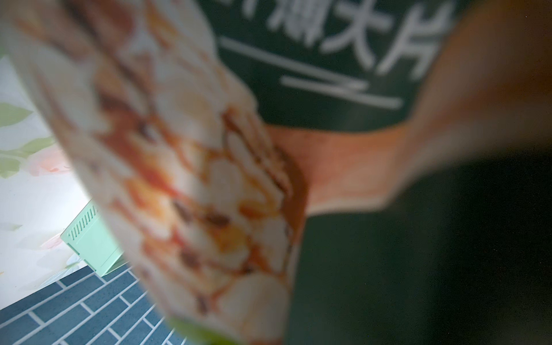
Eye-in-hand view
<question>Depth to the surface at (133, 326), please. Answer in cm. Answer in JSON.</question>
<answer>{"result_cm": 52.0}</answer>
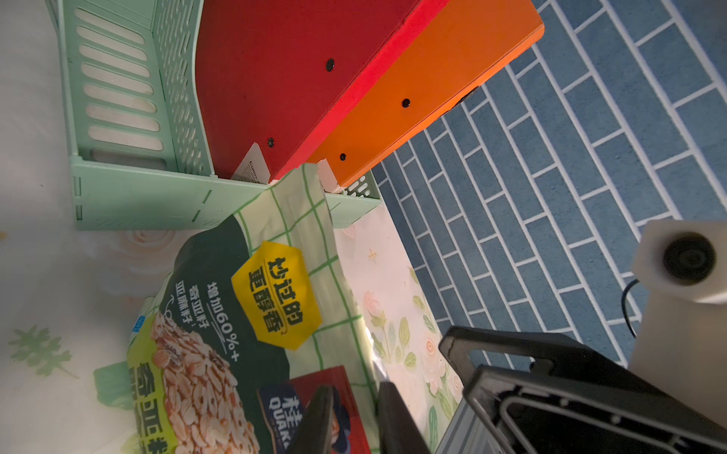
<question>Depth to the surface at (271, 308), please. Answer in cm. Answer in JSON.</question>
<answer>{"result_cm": 11.4}</answer>
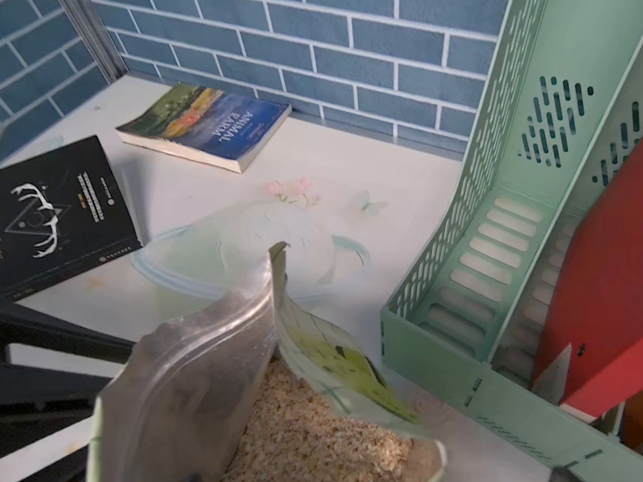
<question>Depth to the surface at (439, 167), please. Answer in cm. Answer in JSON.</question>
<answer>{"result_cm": 50.7}</answer>
